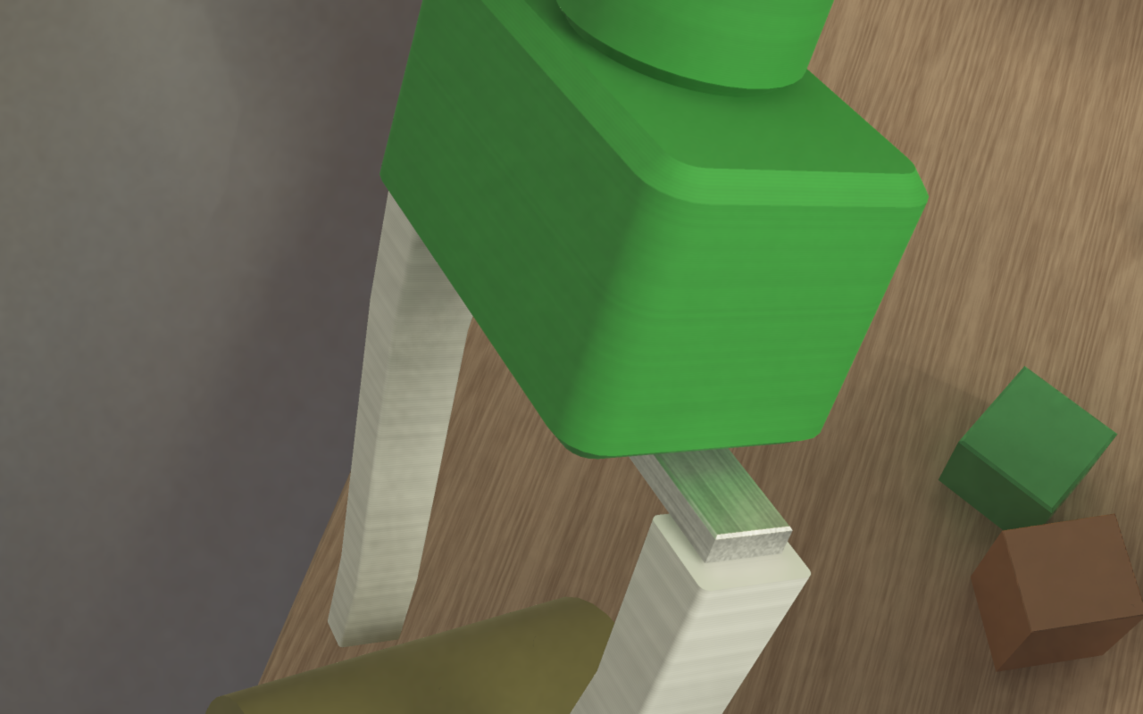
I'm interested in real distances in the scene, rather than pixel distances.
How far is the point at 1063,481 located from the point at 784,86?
41.4 centimetres

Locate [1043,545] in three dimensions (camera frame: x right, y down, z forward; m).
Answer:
(0.178, 0.071, 0.595)

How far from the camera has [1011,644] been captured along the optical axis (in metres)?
0.608

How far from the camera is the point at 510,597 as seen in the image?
0.652m

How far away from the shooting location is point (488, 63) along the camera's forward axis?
26.0cm

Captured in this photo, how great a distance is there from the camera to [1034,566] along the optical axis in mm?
592

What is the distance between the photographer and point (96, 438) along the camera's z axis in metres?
0.794

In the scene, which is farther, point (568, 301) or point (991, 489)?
point (991, 489)

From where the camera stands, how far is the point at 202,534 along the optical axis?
3.211 feet

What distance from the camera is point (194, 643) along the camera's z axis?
1023 millimetres

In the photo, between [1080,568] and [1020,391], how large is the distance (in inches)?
3.18

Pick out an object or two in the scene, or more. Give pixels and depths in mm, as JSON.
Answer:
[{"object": "block", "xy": [1025, 453], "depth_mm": 626}]

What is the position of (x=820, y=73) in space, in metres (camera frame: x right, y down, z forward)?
(0.120, -0.137, 0.760)

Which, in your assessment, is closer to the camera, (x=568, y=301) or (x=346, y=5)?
(x=568, y=301)

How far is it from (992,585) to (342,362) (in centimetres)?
63.3

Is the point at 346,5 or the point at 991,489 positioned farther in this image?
the point at 346,5

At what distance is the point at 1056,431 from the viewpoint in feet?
2.067

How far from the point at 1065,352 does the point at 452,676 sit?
0.432 m
